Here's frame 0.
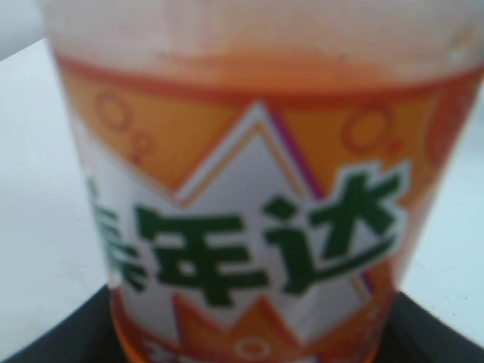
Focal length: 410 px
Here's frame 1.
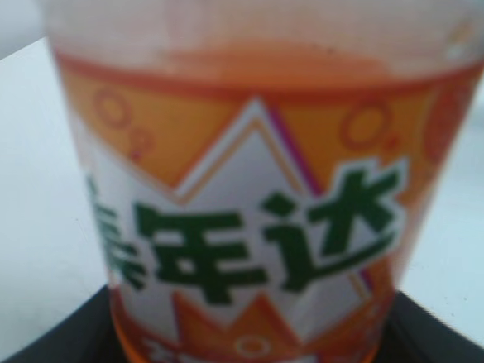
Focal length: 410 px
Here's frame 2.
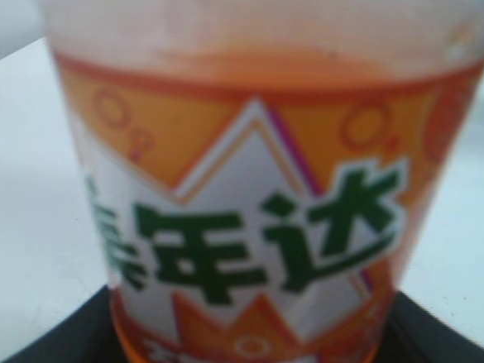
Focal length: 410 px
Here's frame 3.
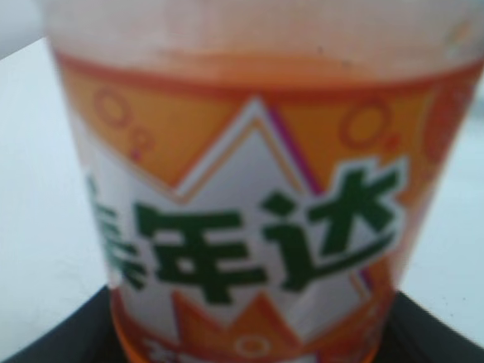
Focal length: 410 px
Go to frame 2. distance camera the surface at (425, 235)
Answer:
Roughly 9.5 in.
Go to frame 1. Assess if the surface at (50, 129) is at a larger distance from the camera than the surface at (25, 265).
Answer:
yes
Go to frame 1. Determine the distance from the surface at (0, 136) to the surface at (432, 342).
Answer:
The distance is about 12.6 in.
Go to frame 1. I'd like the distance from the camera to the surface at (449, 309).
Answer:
Estimated at 8.0 in.
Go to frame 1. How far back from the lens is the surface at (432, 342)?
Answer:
3.0 in, roughly.
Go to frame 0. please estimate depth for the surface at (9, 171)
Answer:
Maybe 10.7 in.
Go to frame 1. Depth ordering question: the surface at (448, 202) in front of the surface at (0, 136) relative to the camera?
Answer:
yes
